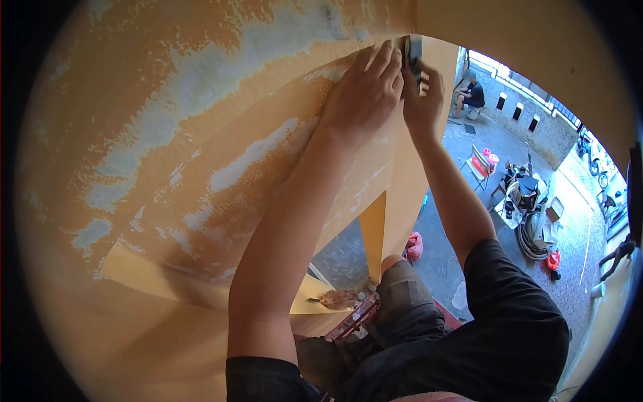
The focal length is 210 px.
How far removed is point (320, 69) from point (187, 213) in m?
0.220

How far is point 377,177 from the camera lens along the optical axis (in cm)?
45.1

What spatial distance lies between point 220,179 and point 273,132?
0.079 m

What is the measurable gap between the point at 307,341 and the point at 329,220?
490 millimetres

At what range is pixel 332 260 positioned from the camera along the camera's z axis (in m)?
2.638

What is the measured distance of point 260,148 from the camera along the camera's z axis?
21.5 centimetres

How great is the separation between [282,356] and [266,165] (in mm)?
226

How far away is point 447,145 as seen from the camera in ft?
10.766

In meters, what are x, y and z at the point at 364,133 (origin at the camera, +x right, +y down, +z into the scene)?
(0.043, -0.076, 0.240)

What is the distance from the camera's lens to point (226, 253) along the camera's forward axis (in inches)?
10.64

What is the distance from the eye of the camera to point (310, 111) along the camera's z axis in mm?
230

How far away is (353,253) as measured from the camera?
2.631 meters

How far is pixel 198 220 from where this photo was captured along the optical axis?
207mm

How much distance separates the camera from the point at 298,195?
0.733 feet

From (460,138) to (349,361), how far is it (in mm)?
4187

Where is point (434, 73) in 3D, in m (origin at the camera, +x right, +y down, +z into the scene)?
(0.166, -0.193, 0.253)

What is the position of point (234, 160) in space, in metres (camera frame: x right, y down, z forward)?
(-0.101, -0.038, 0.201)
